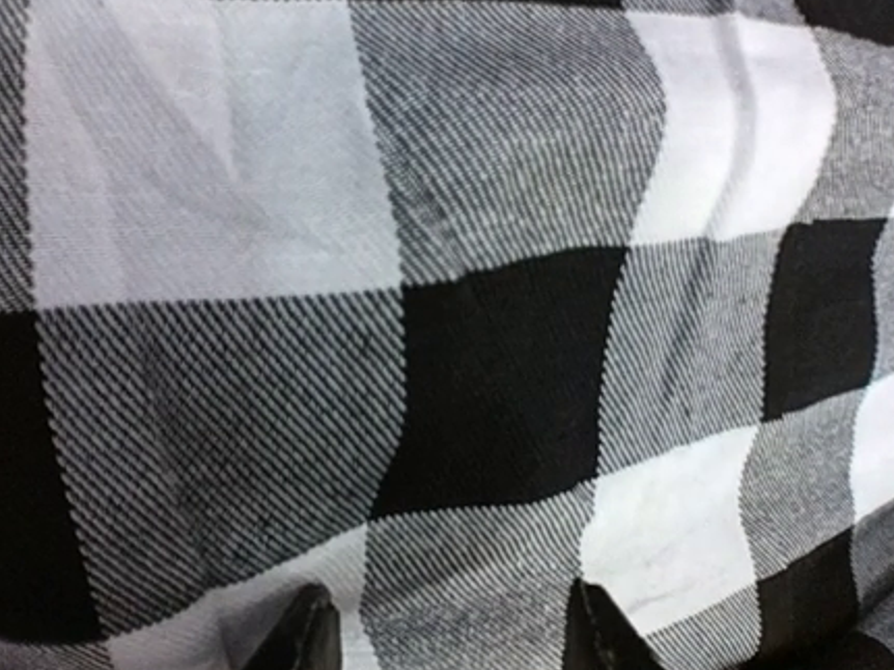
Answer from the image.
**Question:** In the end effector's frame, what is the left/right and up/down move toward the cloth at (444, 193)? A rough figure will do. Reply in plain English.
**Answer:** Needs 1 mm left and 56 mm up to point at the cloth.

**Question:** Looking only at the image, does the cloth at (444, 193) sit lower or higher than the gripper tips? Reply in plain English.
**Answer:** In the image, the cloth at (444, 193) appears higher than the gripper tips.

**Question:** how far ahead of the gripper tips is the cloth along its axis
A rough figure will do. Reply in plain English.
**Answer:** Roughly 21 mm.

